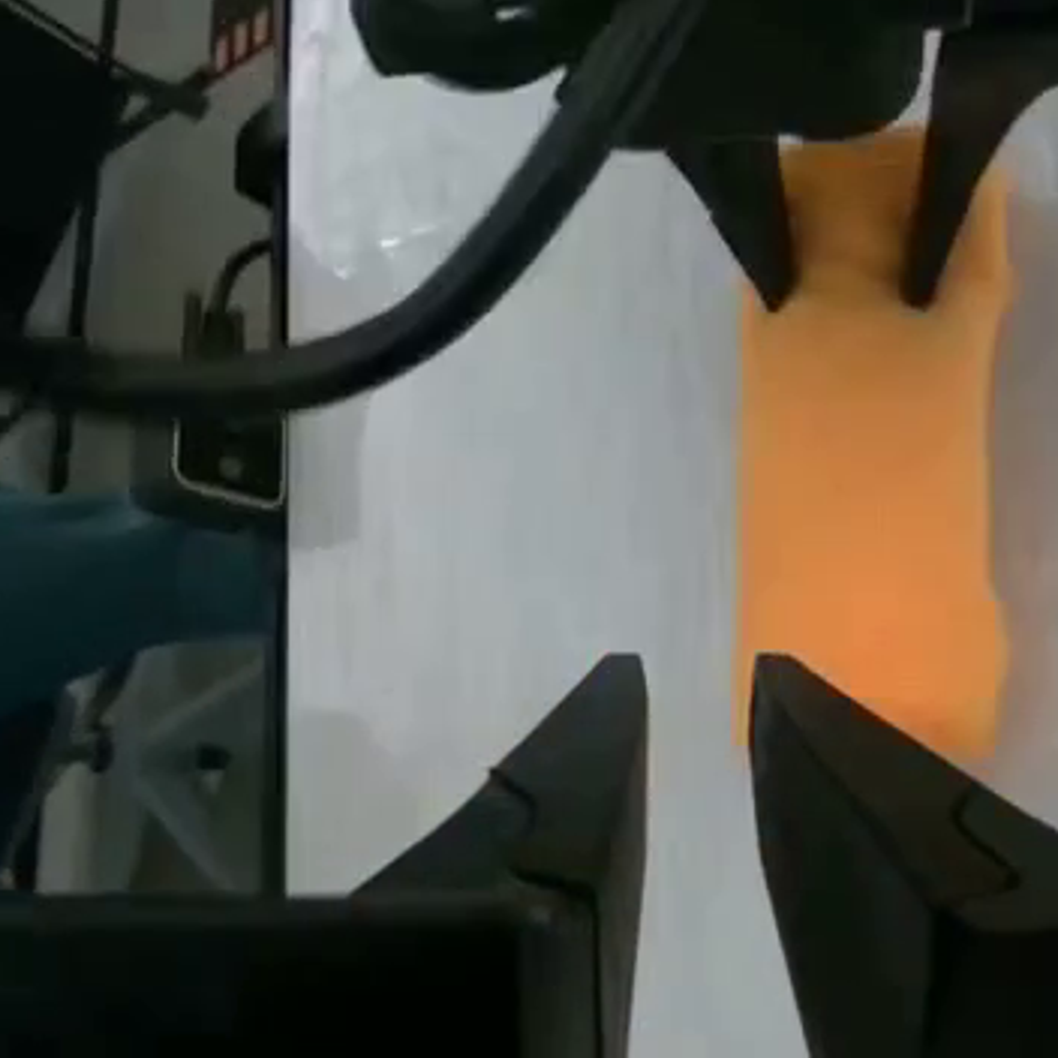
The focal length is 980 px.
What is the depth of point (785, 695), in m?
0.093
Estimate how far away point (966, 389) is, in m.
0.230
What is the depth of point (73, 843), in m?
1.532
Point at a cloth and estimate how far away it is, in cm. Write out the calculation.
Pixel: (867, 596)
Opposite edges: (739, 440), (986, 445)
Size in the image = √((986 − 739)² + (445 − 440)²) = 247 px
True size ≈ 5.9 cm
Depth = focal length × true size ÷ size in the image = 980 × 5.9 ÷ 247 = 23.4 cm
